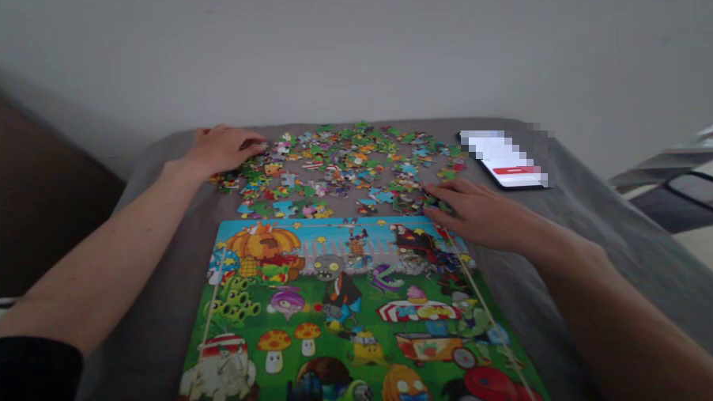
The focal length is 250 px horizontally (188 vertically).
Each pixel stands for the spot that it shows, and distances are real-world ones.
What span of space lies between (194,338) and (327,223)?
0.20 meters

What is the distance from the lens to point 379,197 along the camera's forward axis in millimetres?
369

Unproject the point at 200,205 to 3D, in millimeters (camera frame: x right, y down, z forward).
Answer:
(-212, 11, 313)

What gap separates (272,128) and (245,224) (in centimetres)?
24.9

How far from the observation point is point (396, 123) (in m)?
0.48

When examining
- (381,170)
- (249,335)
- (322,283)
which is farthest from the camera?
(381,170)

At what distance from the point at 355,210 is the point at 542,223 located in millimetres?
183

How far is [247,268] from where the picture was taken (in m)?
0.28

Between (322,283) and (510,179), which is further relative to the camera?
(510,179)

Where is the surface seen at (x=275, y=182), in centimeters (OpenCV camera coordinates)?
(-11.8, -3.4, 35.4)

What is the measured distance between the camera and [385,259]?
31.3 centimetres

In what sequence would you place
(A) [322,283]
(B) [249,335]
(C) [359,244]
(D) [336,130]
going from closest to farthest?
(B) [249,335] < (A) [322,283] < (C) [359,244] < (D) [336,130]

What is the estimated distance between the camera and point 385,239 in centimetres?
32.9

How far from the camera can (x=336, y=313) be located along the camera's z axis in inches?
10.49

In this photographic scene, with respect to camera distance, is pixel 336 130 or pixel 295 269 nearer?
pixel 295 269

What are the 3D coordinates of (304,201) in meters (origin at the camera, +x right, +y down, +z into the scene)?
(-0.073, 0.001, 0.345)

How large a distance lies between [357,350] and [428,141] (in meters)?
0.40

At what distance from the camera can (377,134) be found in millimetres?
454

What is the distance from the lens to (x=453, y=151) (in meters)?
0.45

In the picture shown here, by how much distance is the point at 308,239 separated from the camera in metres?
0.31

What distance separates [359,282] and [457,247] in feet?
0.43

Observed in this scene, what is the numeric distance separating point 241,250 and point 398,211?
21.0 cm

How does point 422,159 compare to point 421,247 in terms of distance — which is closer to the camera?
point 421,247
